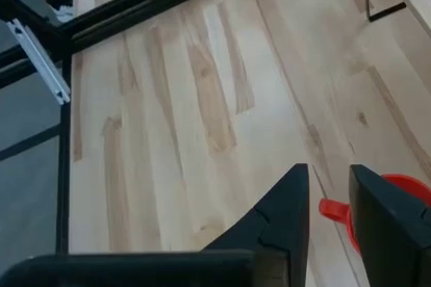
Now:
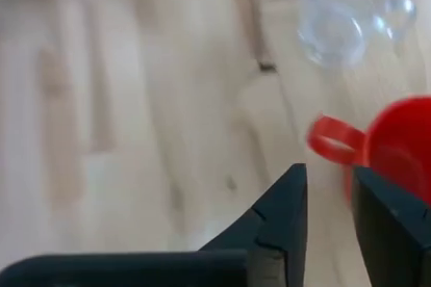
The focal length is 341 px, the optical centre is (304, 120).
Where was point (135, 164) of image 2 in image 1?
[274, 114]
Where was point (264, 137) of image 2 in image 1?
[385, 74]
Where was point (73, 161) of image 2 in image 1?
[225, 120]
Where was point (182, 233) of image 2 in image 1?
[323, 164]
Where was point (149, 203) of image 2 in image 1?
[290, 143]
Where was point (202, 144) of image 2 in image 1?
[328, 89]
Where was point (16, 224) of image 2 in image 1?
[190, 172]
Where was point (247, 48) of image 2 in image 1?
[353, 6]
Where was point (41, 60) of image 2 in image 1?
[192, 53]
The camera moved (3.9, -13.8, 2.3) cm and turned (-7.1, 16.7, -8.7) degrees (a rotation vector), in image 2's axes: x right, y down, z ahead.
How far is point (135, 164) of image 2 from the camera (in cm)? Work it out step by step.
Same point in image 1: (274, 114)
Lens distortion: small
Without the rotation = (274, 114) rotated by (7.1, -16.7, 8.7) degrees = (172, 56)
Parallax in y = 56 - 164 = -108 px
Pixels from centre = 56 - 120 = -64 px
Depth = (focal length * move down - pixels from centre * move ahead) / parallax = (341 * (-13.8) - (-64) * 2.3) / (-108) = (-4705.8 - (-147.2)) / (-108) = -4558.6 / (-108) = 42.2 cm
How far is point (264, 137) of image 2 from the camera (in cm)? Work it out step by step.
Same point in image 1: (385, 74)
Lens distortion: small
Without the rotation = (385, 74) rotated by (7.1, -16.7, 8.7) degrees = (294, 37)
Parallax in y = 37 - 137 = -100 px
Pixels from centre = 37 - 120 = -83 px
Depth = (focal length * move down - pixels from centre * move ahead) / parallax = (341 * (-13.8) - (-83) * 2.3) / (-100) = (-4705.8 - (-190.9)) / (-100) = -4514.9 / (-100) = 45.1 cm
